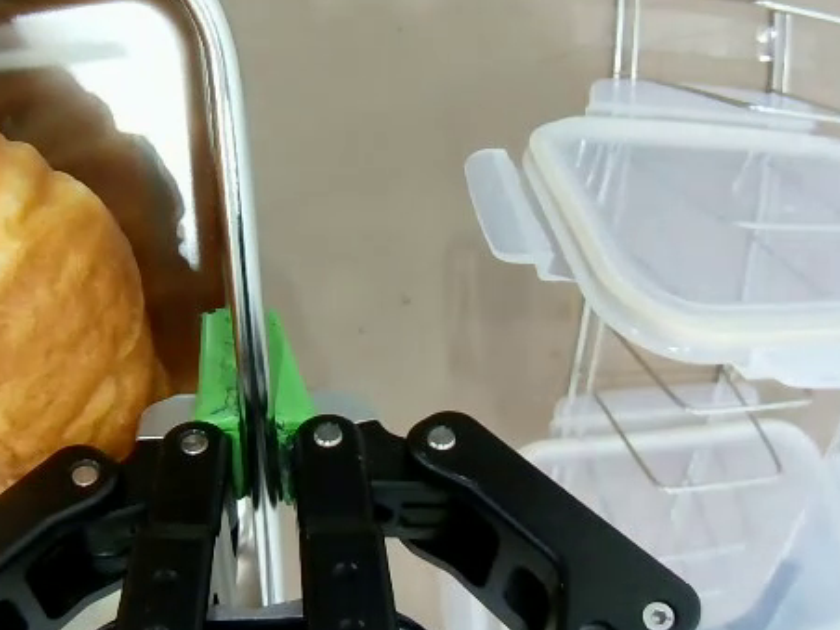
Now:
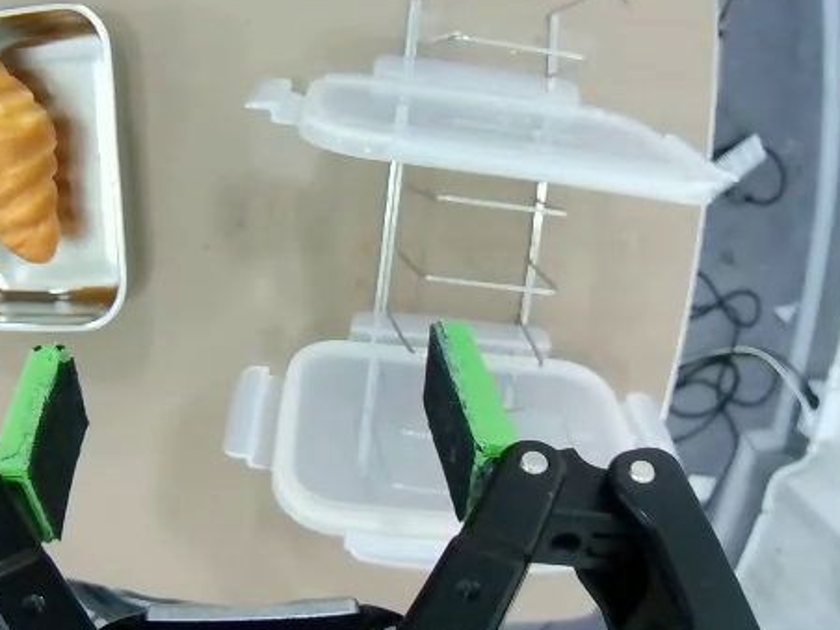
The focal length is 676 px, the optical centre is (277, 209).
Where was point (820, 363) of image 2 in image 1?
out of view
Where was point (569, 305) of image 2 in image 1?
hidden
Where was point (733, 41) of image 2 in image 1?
out of view
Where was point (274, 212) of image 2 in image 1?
[448, 286]
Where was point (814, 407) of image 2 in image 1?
out of view
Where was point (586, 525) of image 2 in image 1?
on the gripper
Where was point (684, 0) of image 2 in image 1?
out of view
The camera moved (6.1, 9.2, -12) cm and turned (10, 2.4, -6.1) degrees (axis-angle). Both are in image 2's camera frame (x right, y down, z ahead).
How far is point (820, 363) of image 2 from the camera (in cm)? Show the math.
Match in image 1: out of view, so can't triangulate
Depth ≈ 119.9 cm
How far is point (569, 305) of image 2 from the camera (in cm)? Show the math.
Match in image 1: hidden, so can't triangulate
Depth ≈ 40.1 cm
